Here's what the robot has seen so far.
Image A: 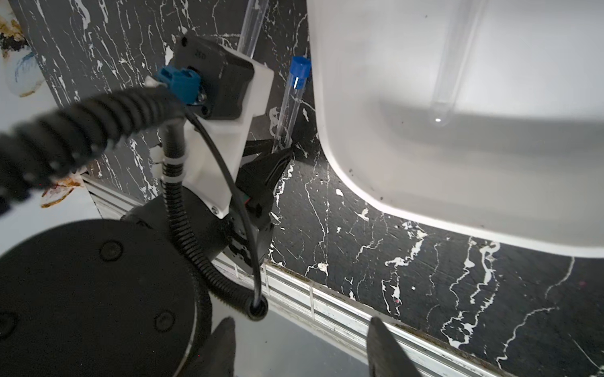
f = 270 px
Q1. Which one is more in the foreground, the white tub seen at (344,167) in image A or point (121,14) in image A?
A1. the white tub seen at (344,167) in image A

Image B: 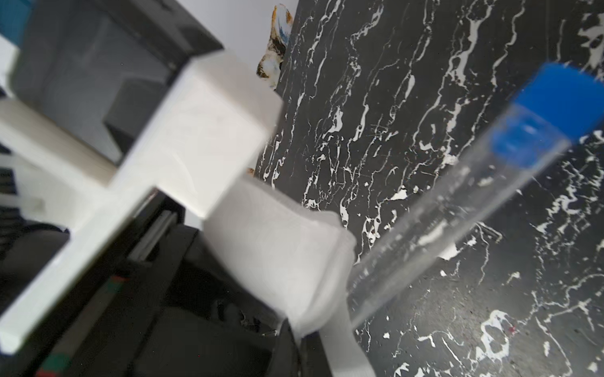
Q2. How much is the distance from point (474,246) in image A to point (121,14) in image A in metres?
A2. 0.42 meters

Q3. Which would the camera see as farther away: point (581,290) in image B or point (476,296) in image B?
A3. point (476,296) in image B

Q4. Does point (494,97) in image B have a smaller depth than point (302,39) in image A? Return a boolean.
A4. false

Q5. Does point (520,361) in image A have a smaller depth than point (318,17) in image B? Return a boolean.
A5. true

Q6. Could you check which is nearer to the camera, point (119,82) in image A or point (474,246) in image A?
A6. point (474,246) in image A

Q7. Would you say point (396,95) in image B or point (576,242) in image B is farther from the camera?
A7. point (396,95) in image B

